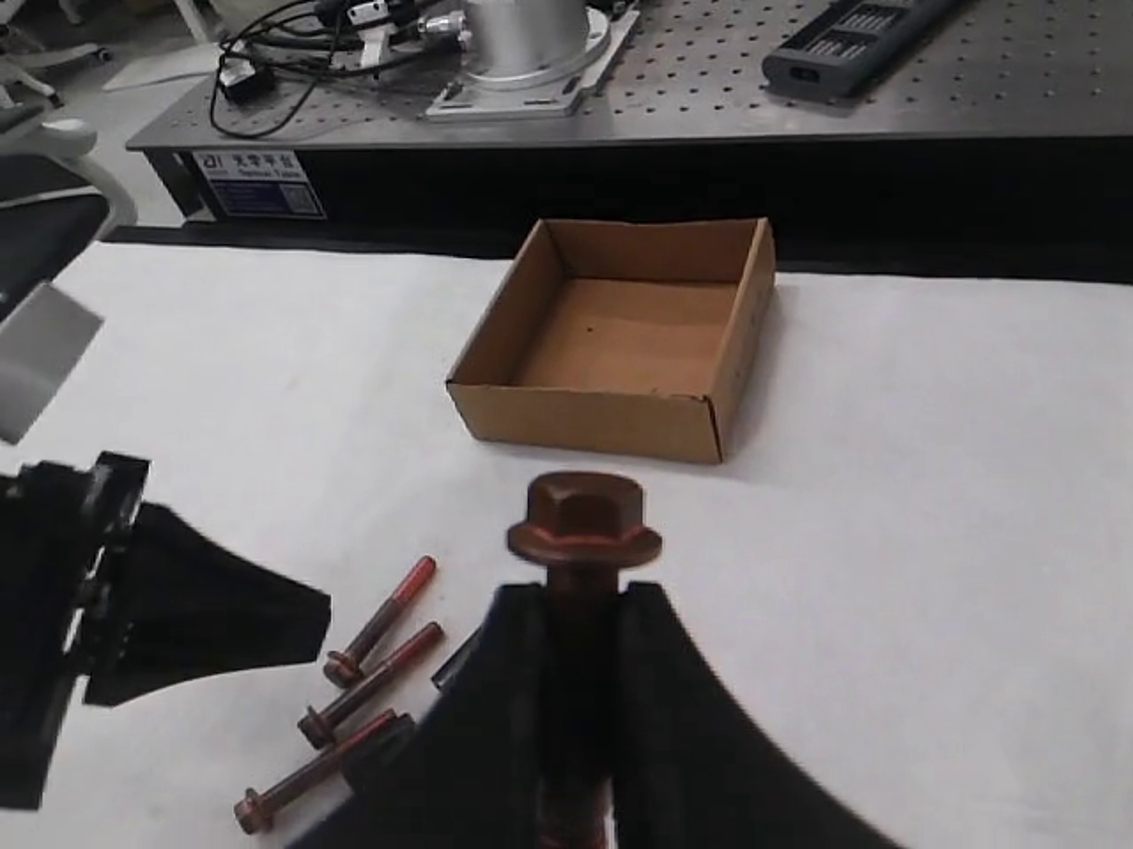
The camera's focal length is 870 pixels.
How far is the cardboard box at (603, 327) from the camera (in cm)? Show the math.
Physical span ≈ 15.6 cm
Endpoints: (484, 315), (760, 344)
Apparent span = √((760 − 484)² + (344 − 315)²) = 278 px
Depth = focal length × physical span ÷ apparent span = 870 × 15.6 ÷ 278 = 48.8 cm
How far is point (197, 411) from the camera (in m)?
0.565
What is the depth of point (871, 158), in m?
0.522
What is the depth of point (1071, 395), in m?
0.420
